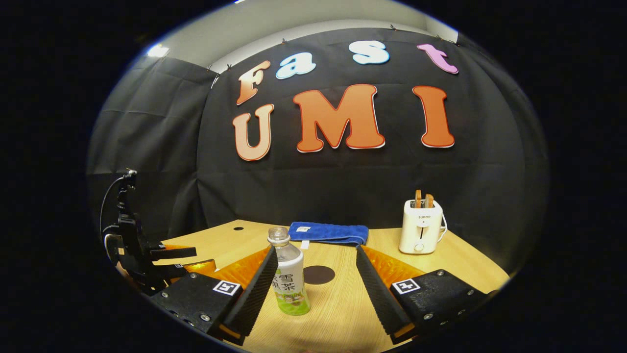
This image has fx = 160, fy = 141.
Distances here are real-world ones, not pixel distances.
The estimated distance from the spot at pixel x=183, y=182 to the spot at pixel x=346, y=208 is 0.954 m.
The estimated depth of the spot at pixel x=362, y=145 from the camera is 0.528 m.
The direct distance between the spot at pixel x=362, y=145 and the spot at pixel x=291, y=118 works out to 0.328 m.
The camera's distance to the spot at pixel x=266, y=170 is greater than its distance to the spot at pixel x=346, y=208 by 0.094 m.
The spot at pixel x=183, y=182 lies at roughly 0.723 m from the camera.
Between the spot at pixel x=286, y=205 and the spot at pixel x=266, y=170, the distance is 0.201 m.
